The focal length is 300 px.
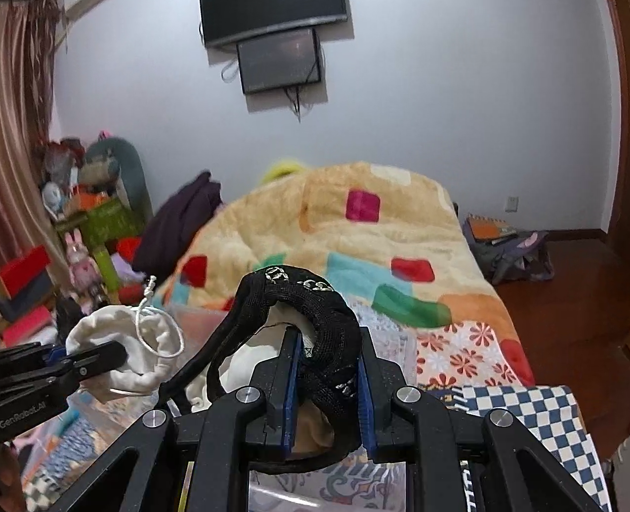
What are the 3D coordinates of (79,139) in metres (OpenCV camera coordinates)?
(-1.543, -0.772, 1.447)

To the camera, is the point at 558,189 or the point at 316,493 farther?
the point at 558,189

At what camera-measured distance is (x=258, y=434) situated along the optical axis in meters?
0.065

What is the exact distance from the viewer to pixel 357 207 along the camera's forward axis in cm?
74.5

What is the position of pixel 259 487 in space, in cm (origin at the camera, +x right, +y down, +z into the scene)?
(-3.1, 12.3, 12.7)

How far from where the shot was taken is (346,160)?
1.510 metres

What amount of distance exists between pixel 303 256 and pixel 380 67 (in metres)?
1.166

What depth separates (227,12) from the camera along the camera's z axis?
1.115 meters

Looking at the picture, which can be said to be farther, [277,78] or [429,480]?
[277,78]

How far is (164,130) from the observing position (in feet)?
4.920

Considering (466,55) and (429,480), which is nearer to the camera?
(429,480)

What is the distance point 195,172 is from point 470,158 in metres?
1.513

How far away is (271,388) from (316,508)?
0.328 feet

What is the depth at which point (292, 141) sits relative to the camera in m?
1.490

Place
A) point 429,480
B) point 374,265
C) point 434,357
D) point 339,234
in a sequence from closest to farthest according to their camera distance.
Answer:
point 429,480 < point 434,357 < point 374,265 < point 339,234

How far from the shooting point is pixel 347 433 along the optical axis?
3.65 inches

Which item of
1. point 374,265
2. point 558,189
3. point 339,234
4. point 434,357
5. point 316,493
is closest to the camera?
point 316,493

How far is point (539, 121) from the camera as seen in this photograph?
1.229 m

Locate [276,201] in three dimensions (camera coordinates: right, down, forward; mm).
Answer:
(-100, -142, 793)

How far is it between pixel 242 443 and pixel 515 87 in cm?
180.6

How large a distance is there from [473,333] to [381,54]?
137.3 cm

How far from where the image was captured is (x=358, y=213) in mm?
738

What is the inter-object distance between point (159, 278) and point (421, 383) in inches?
33.10
